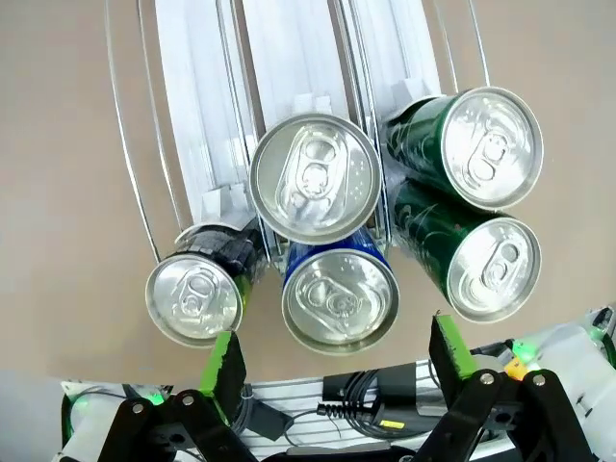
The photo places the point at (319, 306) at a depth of 14.8 cm.
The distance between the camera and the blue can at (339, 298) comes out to 14.7 cm.
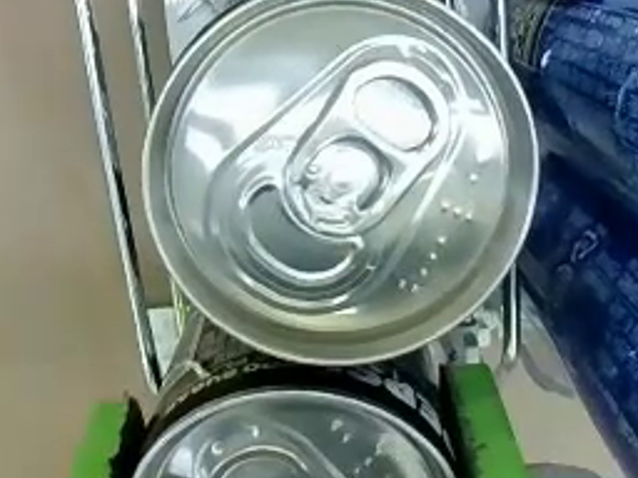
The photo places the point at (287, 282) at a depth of 12.1 cm.
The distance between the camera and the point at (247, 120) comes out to 11.6 cm.
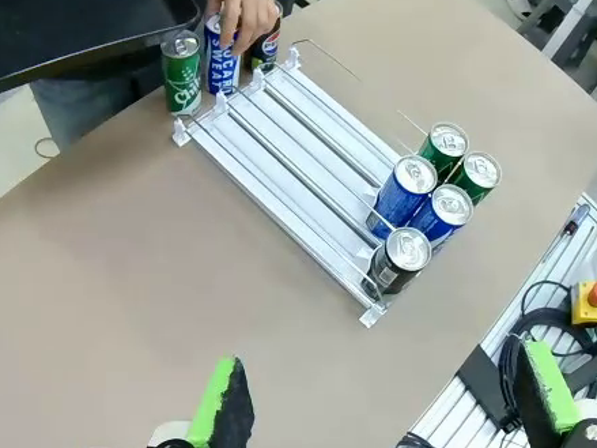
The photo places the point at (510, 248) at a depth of 69.4 cm.
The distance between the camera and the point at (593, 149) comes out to 81.5 cm.
